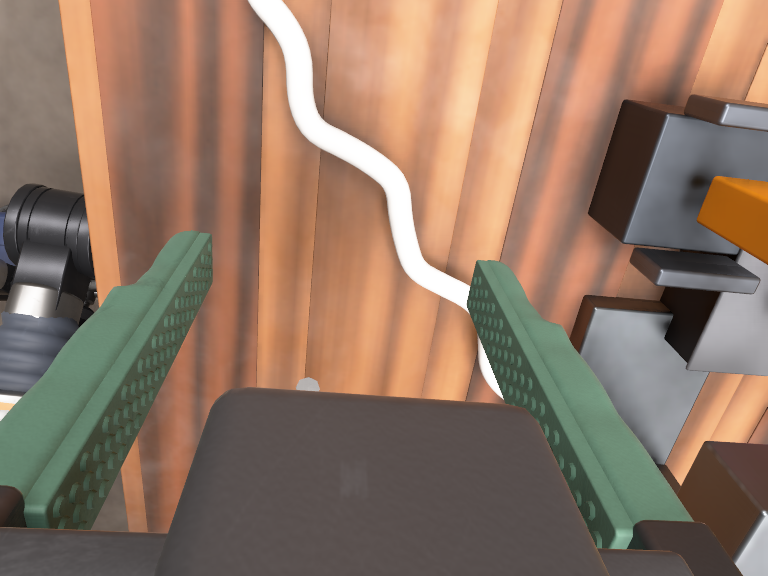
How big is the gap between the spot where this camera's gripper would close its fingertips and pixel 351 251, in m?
0.17

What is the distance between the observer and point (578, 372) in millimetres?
117

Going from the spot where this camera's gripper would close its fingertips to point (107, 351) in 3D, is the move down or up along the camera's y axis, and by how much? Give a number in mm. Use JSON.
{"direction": "down", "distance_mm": 18}

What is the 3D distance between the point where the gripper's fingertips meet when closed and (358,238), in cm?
16.8

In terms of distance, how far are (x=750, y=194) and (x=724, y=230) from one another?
0.77 inches

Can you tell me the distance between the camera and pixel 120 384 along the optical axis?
0.10m

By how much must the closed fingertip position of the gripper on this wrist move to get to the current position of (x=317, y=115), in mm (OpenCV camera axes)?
(-24, -88, 121)

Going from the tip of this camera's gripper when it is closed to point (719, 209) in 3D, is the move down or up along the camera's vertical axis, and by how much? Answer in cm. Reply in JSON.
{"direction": "up", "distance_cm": 3.1}

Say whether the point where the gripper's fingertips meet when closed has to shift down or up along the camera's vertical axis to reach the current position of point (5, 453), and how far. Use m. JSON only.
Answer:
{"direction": "down", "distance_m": 0.030}

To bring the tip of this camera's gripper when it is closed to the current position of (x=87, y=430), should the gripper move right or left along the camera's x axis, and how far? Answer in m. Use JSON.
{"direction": "left", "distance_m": 0.035}

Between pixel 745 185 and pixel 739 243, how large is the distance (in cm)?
2.8

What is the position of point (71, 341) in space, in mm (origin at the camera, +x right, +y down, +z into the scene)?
(-61, 10, 103)

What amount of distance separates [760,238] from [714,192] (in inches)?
1.52

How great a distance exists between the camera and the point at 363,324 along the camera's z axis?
0.36 m

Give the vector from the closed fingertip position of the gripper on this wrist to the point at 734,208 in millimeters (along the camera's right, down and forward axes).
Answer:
(170, -30, 72)

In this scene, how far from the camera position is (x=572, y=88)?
0.30 meters

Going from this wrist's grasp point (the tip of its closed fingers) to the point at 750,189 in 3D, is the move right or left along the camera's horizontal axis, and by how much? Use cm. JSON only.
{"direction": "right", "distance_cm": 17.4}

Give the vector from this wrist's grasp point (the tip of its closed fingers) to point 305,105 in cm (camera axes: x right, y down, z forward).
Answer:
(-2.9, -9.1, 11.5)

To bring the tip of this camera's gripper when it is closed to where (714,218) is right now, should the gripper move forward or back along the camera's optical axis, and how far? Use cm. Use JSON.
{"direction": "forward", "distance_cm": 8.4}

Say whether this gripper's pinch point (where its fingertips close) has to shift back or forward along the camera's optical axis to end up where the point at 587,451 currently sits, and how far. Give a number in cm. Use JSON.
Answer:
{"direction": "back", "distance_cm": 7.2}
